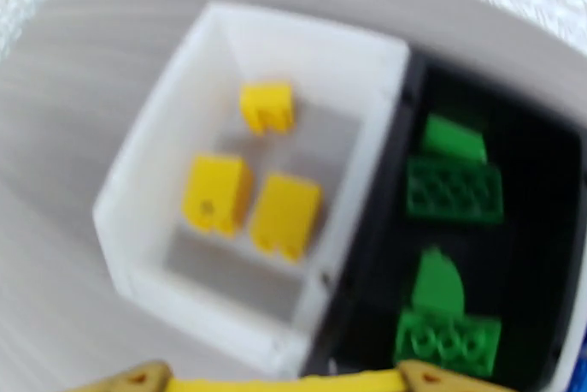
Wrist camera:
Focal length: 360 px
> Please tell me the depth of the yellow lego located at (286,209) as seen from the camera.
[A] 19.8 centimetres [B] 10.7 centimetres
A
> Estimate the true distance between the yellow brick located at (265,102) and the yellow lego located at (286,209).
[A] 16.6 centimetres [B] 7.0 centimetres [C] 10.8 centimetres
B
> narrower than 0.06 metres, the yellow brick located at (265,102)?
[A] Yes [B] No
A
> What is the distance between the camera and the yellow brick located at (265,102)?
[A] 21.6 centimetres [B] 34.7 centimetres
A
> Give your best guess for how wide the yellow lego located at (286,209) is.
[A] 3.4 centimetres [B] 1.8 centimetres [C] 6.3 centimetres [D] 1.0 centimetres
A
